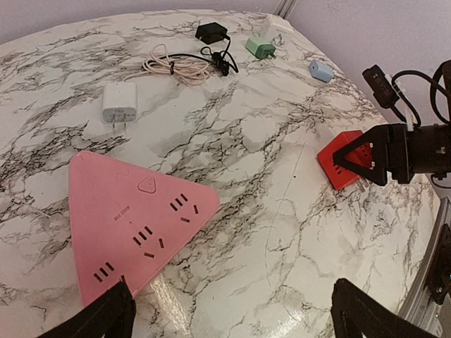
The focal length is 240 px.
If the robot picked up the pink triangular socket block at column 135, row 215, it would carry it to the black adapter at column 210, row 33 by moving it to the right in the frame.
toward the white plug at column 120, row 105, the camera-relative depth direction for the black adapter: closer
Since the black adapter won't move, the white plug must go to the right in the image to meet it.
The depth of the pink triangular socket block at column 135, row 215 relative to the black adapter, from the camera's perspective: closer.
